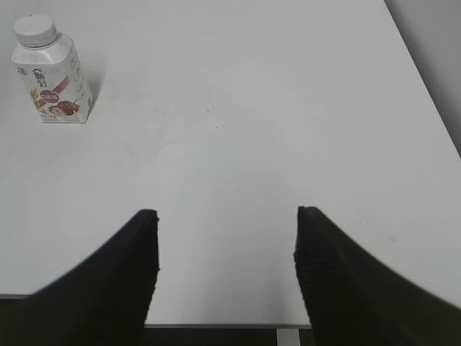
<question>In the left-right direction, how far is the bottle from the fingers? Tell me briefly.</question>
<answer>Roughly 18.3 centimetres left for the bottle.</answer>
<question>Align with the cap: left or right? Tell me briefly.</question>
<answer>Left, that's it.</answer>
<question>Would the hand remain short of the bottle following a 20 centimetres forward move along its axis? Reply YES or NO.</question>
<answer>YES</answer>
